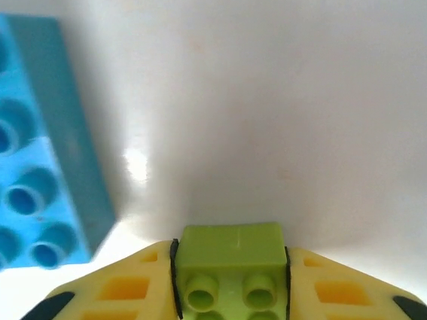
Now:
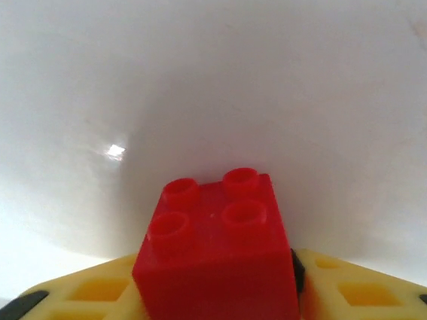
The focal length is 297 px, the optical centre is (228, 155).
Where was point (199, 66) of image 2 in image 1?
[117, 167]
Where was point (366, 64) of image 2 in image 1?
[248, 189]
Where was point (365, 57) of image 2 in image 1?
[247, 184]
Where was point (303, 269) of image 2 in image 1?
on the gripper
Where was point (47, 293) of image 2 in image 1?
on the gripper
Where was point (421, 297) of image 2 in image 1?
on the gripper
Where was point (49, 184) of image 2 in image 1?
out of view
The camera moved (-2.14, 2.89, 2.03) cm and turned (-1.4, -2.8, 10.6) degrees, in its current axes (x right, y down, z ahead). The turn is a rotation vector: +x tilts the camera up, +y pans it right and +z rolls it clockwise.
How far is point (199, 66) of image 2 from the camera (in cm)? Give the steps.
Same point in image 1: (117, 167)
Lens distortion: small
Without the rotation = (117, 167) rotated by (1.4, 2.8, -10.6) degrees = (137, 178)
Parallax in y = 178 − 66 = 112 px
Pixels from centre = 178 − 155 = 23 px
Depth = (focal length × move down − pixels from centre × move ahead) ÷ parallax = (297 × 2.89 − 23 × 2.03) ÷ 112 = (858.33 − 46.69) ÷ 112 = 811.64 ÷ 112 = 7.2 cm
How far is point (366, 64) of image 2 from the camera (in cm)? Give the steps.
Same point in image 1: (248, 189)
Lens distortion: small
Without the rotation = (248, 189) rotated by (1.4, 2.8, -10.6) degrees = (268, 176)
Parallax in y = 176 − 64 = 112 px
Pixels from centre = 176 − 155 = 21 px
Depth = (focal length × move down − pixels from centre × move ahead) ÷ parallax = (297 × 2.89 − 21 × 2.03) ÷ 112 = (858.33 − 42.63) ÷ 112 = 815.7 ÷ 112 = 7.3 cm
